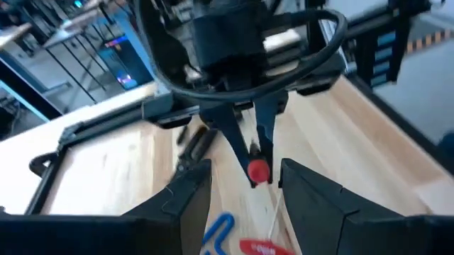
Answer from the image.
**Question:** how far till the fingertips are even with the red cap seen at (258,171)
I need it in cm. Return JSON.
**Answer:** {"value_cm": 3.1}

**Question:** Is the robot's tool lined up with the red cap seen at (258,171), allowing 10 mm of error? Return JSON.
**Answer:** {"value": false}

